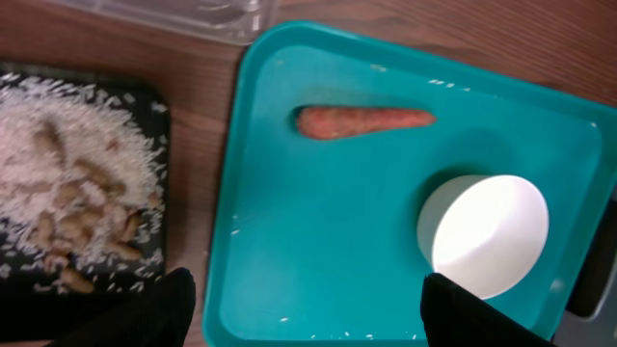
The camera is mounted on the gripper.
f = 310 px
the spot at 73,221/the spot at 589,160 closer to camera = spot at 73,221
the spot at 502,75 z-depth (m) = 0.29
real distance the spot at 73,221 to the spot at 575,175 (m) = 0.49
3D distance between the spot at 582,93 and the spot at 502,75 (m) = 0.12
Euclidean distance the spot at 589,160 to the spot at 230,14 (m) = 0.40
